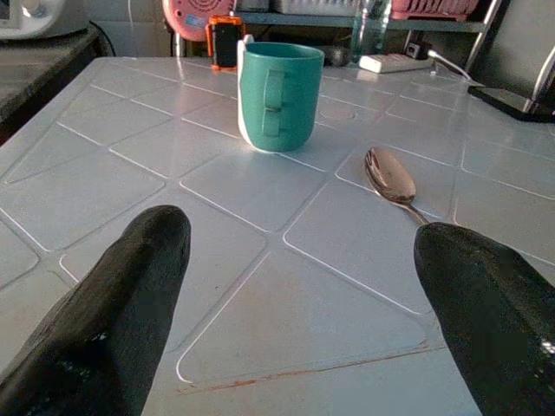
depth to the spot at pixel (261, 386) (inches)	6
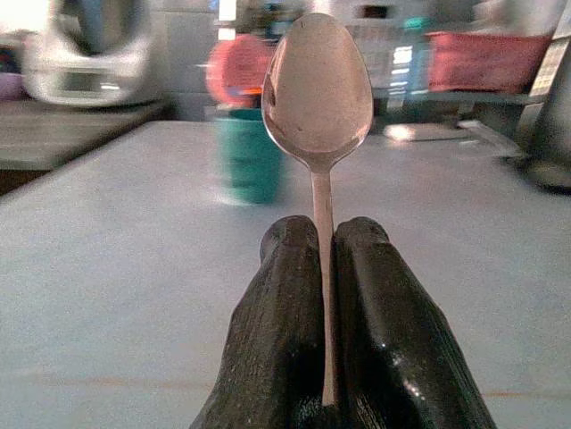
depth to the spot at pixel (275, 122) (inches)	5
